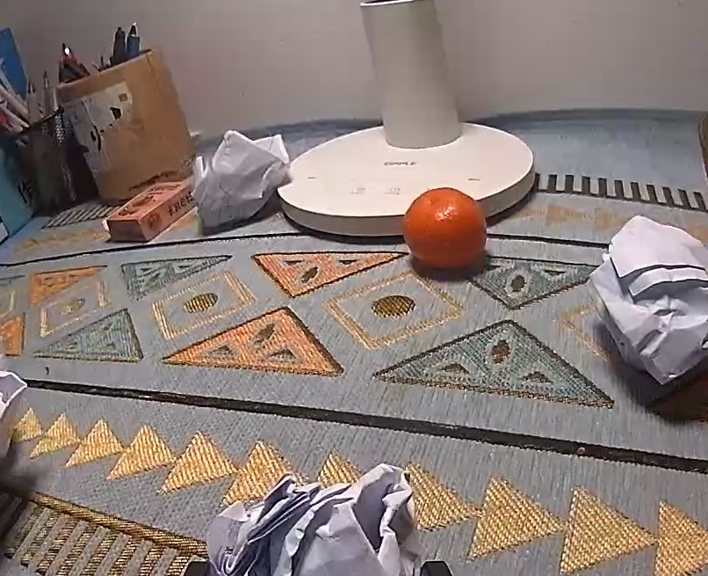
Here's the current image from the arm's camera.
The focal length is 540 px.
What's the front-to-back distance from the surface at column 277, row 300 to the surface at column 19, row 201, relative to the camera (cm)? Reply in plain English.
The extra depth of the surface at column 19, row 201 over the surface at column 277, row 300 is 23.3 cm.
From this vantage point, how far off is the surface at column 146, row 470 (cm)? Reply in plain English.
Seen from the camera, the surface at column 146, row 470 lies at a depth of 18.1 cm.
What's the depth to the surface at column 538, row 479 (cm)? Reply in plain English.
The distance between the lens and the surface at column 538, row 479 is 15.2 cm.
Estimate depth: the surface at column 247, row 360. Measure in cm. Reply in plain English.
The z-distance from the camera to the surface at column 247, row 360 is 22.4 cm.
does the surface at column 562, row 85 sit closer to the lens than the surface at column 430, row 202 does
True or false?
False
